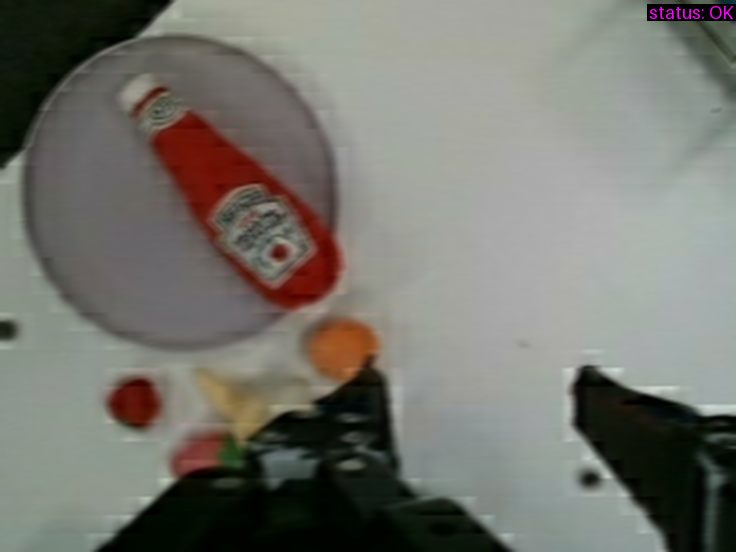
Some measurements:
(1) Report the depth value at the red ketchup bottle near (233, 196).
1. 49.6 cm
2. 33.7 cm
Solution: 1.
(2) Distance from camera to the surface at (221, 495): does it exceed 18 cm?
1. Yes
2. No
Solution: 2.
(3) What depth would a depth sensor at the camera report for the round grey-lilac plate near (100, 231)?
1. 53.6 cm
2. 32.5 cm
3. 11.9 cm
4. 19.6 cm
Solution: 1.
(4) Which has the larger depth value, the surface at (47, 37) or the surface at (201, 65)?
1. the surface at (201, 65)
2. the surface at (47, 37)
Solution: 2.
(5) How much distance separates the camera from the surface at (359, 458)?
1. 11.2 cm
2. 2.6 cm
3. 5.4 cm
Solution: 1.
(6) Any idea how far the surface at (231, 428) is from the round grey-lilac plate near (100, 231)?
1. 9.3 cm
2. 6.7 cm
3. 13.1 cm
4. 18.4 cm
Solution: 4.
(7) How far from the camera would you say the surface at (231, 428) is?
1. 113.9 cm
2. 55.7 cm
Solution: 2.
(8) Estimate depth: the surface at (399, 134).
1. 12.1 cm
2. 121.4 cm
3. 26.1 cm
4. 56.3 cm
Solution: 4.
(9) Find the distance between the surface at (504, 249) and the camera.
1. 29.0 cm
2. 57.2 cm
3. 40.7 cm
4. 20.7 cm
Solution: 2.
